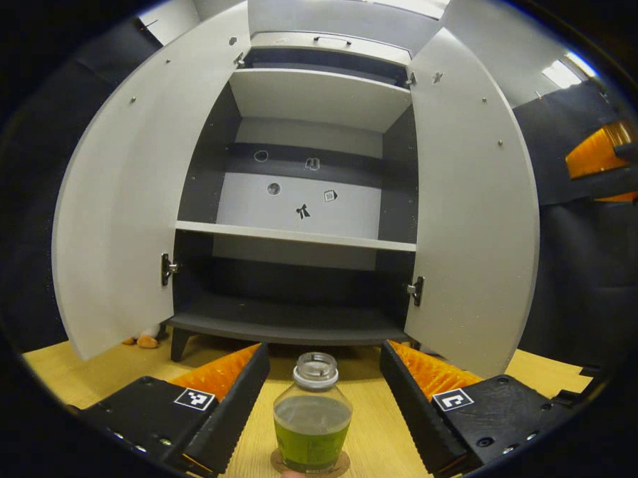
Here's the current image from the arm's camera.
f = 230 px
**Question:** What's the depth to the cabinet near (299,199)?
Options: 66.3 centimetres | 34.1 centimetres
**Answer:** 66.3 centimetres

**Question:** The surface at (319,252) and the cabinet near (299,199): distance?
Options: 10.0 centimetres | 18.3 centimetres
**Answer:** 18.3 centimetres

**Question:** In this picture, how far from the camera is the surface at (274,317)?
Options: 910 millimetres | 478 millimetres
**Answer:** 478 millimetres

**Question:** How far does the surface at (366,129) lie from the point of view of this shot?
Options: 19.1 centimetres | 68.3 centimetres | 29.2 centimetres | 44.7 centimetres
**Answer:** 68.3 centimetres

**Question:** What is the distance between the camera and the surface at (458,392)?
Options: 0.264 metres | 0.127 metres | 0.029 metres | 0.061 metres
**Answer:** 0.061 metres

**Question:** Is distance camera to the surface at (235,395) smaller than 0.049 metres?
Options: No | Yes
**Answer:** No

